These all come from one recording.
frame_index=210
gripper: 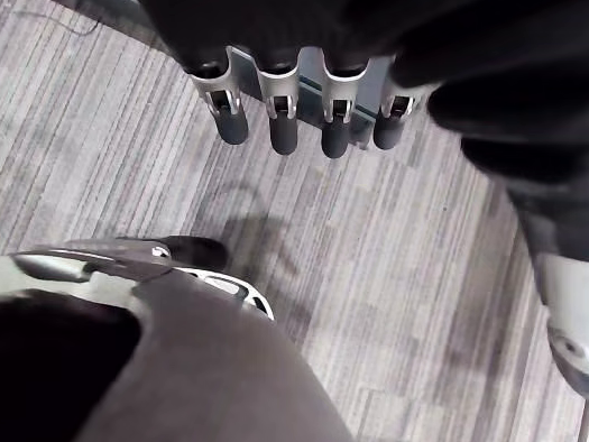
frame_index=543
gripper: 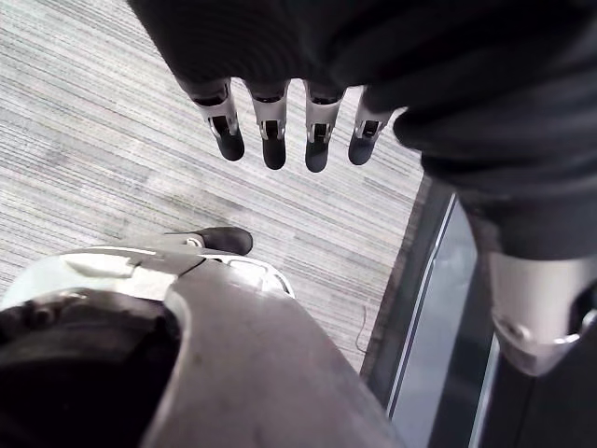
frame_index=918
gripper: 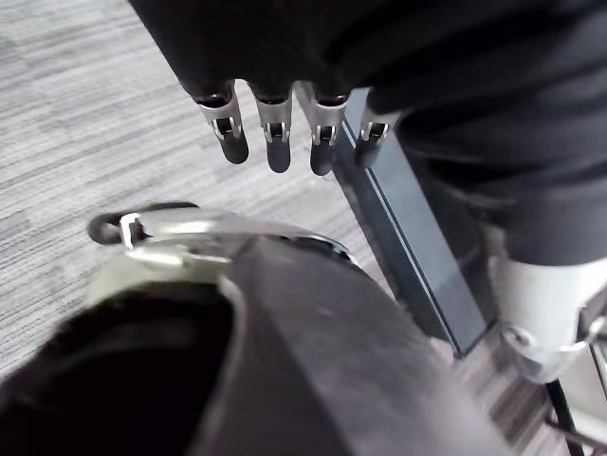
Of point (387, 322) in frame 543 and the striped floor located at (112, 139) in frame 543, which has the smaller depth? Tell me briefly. Going with the striped floor located at (112, 139) in frame 543.
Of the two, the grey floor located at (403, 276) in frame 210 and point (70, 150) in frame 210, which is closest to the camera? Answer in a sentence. The closer one is point (70, 150) in frame 210.
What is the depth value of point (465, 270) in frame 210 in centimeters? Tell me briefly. Somewhere near 65.0 cm.
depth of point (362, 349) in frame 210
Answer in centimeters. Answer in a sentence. It's about 59.8 cm away.
